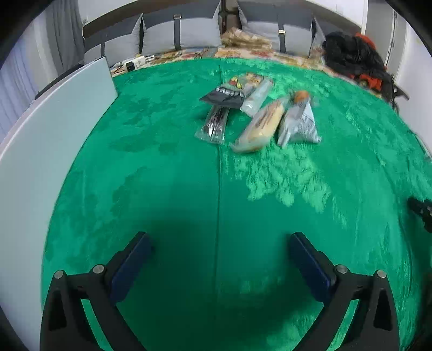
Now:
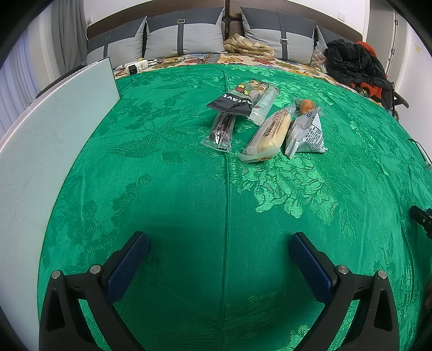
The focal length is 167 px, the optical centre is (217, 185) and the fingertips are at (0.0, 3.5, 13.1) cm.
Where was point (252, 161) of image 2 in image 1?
[243, 151]
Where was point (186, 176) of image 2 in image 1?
[181, 167]
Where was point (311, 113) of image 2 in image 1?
[302, 104]
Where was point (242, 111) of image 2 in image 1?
[233, 104]
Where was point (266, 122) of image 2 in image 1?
[259, 113]
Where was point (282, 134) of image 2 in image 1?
[273, 124]
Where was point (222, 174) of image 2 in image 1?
[215, 165]
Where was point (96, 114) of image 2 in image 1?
[94, 112]
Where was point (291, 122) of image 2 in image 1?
[283, 113]
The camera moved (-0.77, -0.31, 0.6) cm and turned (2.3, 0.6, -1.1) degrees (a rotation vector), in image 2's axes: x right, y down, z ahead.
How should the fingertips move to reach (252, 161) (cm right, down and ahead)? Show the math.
Match in image 1: (243, 151)
Lens distortion: small
Without the rotation = (243, 151) rotated by (-2.3, -0.6, 1.1) degrees = (242, 158)
Shift in x = 242 - 252 = -10 px
Pixels from centre = 242 - 217 = 25 px
Depth = (focal length * move right - pixels from centre * move ahead) / shift = (167 * (-0.77) - 25 * 0.6) / (-10) = (-128.59 - 15) / (-10) = -143.59 / (-10) = 14.4 cm
Right of the camera = (x - centre x) * depth / focal length = (252 - 217) * 14.4 / 167 = 3.0 cm
Down from the camera = (y - centre y) * depth / focal length = (161 - 185) * 14.4 / 167 = -2.1 cm
From the fingertips = (right, down, depth) - fingertips = (3.0, -2.1, 14.4) - (0.0, 3.5, 13.1) = (3.0, -5.6, 1.3) cm
Between the fingers? no
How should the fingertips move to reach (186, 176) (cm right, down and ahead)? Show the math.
Match in image 1: (181, 167)
Lens distortion: small
Without the rotation = (181, 167) rotated by (-2.3, -0.6, 1.1) degrees = (180, 173)
Shift in x = 180 - 186 = -6 px, too small to triangulate
Depth: about 15.0 cm
Right of the camera = (x - centre x) * depth / focal length = (186 - 217) * 15.0 / 167 = -2.8 cm
Down from the camera = (y - centre y) * depth / focal length = (176 - 185) * 15.0 / 167 = -0.8 cm
From the fingertips = (right, down, depth) - fingertips = (-2.8, -0.8, 15.0) - (0.0, 3.5, 13.1) = (-2.8, -4.3, 1.9) cm
Between the fingers? no
